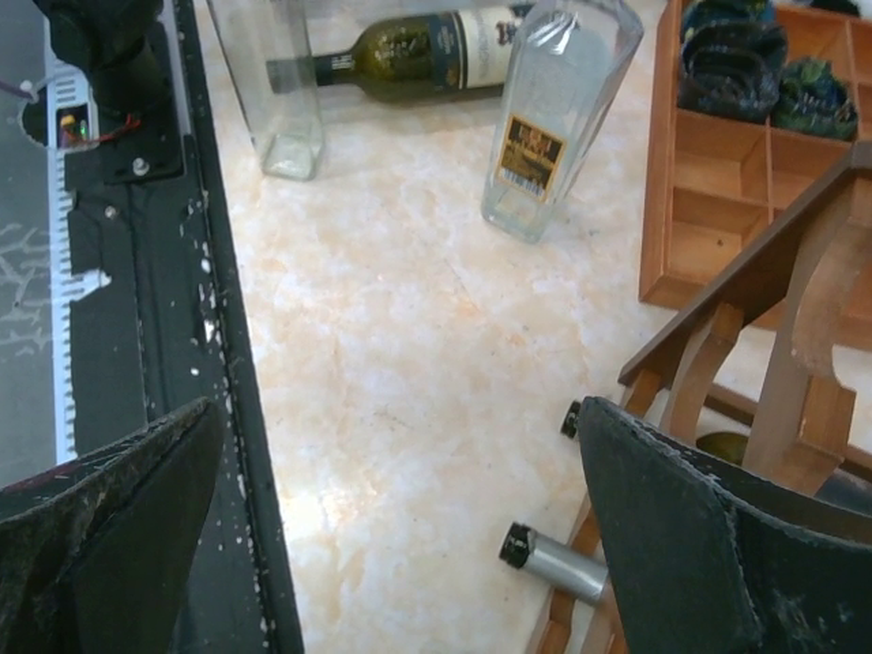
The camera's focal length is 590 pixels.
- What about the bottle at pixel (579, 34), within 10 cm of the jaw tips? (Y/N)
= N
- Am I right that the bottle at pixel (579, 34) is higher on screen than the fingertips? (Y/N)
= Y
